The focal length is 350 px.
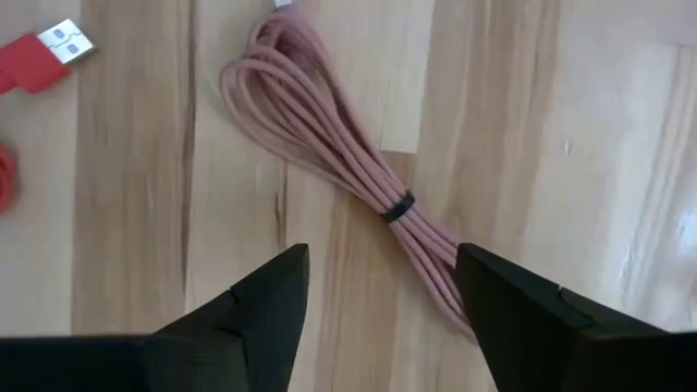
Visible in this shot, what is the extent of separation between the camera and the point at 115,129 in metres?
0.14

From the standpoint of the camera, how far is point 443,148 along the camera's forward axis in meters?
0.14

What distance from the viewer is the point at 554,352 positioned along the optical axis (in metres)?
0.06

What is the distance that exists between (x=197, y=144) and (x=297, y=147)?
0.129ft

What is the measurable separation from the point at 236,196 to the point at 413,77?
0.09 meters

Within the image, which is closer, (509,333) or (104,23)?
(509,333)

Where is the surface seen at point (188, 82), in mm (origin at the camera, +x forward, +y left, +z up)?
(137, 65, 45)

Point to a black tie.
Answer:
(399,207)

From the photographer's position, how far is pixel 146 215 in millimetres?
140

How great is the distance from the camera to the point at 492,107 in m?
0.14

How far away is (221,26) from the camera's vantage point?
136mm

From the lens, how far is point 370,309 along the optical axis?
14.8cm

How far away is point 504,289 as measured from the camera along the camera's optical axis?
3.08 inches

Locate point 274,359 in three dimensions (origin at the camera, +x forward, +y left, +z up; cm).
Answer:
(7.4, 1.7, -3.4)

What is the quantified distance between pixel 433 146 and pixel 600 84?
7.6cm

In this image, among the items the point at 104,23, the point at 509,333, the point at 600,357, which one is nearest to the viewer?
the point at 600,357

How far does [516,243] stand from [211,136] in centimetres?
13.3
